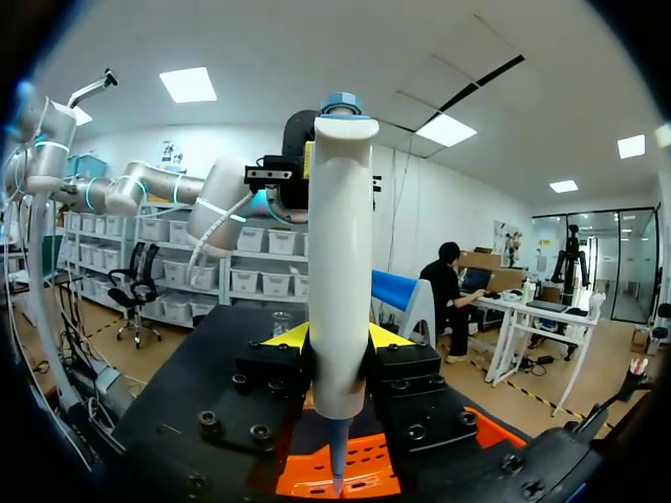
distance from camera to the pipette at (342, 261) = 0.08 m
distance from camera to the spot at pixel (290, 278) = 2.22 m
estimated depth of the spot at pixel (414, 163) = 3.17 m
farther target (the spot at pixel (451, 310), the spot at pixel (213, 129)) = the spot at pixel (213, 129)
the spot at pixel (204, 166) depth estimate = 2.35 m
the spot at pixel (516, 156) camera range = 2.36 m
